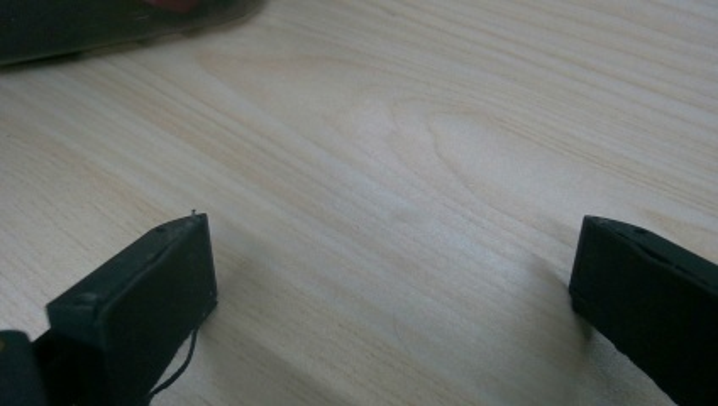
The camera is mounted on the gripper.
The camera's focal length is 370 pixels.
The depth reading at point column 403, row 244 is 10.3 cm.
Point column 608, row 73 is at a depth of 13.3 cm.
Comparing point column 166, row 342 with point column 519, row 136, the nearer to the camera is point column 166, row 342.
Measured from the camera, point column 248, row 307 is 9.6 cm away.
